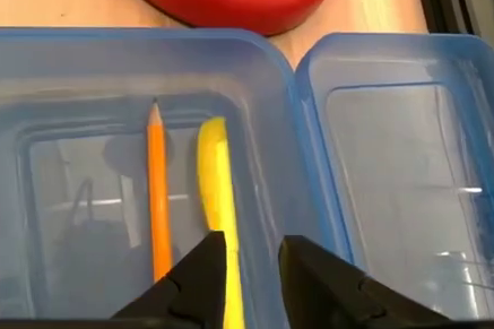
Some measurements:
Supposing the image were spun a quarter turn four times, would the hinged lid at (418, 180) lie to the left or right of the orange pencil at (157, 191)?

right

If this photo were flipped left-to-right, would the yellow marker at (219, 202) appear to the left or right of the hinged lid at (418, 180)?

right

